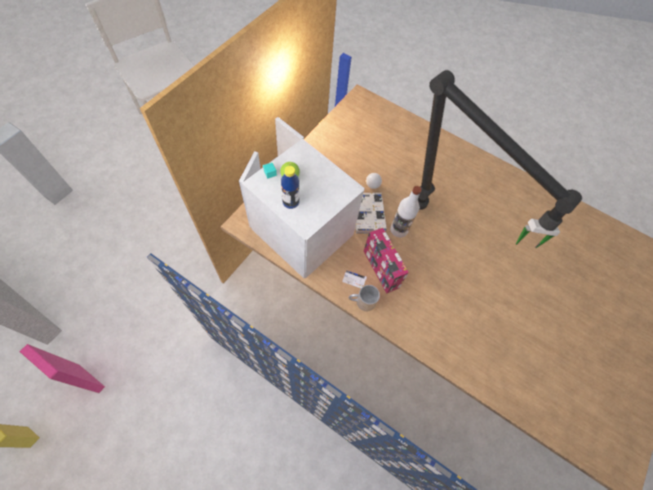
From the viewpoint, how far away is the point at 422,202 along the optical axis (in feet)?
5.760

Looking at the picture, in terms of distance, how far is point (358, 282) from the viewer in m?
1.611

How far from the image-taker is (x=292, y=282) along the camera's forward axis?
2.537 m

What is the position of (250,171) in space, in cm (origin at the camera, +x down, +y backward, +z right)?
(-26.4, -144.5, -27.3)

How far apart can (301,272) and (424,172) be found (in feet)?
2.066

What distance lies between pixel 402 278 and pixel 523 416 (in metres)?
0.632

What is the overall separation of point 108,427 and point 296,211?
1.666m

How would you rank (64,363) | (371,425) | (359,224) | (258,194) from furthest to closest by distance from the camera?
(64,363)
(359,224)
(258,194)
(371,425)

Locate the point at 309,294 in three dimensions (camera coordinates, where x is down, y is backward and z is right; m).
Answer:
(0.306, -2.508, -0.104)

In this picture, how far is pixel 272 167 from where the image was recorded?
4.579 ft

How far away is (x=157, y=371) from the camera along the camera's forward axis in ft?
7.390

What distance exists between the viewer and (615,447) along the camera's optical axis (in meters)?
1.387

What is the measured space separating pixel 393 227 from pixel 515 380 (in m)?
0.729

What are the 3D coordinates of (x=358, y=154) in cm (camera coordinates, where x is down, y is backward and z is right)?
(-42.6, -191.0, 15.2)

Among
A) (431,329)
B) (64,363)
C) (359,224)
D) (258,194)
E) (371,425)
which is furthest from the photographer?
(64,363)

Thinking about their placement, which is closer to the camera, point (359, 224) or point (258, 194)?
point (258, 194)

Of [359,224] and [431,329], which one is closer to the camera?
[431,329]

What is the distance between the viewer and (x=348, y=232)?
5.332ft

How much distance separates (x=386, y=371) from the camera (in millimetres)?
2322

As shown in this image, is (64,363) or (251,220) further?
(64,363)

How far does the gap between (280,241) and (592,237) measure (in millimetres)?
1362

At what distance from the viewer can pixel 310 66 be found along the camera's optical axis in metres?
1.963

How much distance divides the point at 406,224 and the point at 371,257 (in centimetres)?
19.4
